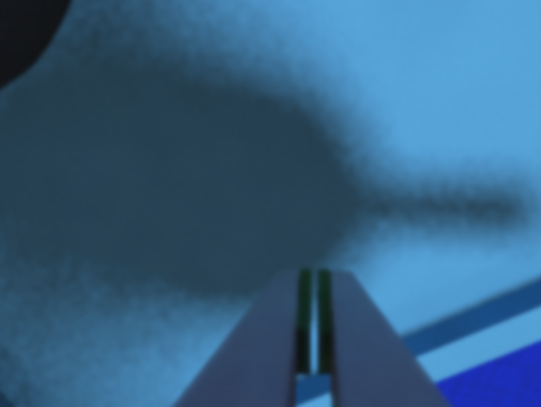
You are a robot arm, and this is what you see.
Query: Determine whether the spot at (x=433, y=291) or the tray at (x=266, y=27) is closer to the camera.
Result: The tray at (x=266, y=27)
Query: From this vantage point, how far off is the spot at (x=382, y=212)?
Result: 5.6 in
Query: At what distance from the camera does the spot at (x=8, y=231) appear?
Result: 6.1 in
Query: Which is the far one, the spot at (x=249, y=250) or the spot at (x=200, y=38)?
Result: The spot at (x=249, y=250)
